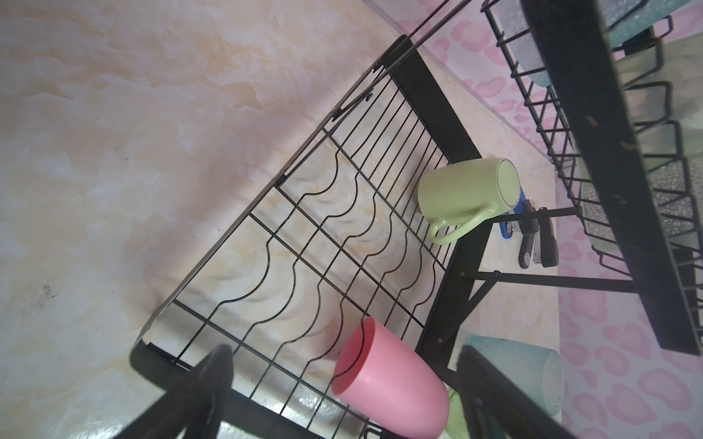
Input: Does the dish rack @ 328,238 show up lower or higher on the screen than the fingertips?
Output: higher
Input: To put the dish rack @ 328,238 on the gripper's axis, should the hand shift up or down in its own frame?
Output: down
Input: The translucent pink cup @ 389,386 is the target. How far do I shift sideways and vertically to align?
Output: right 1.8 in, then down 5.6 in
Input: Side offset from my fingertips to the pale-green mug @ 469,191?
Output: right 6.4 in
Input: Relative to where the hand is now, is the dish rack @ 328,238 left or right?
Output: left
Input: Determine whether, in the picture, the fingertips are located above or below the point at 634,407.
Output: above
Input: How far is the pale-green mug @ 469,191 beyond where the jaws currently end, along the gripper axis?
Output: 8.8 in
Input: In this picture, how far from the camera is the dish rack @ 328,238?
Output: 11.6 in
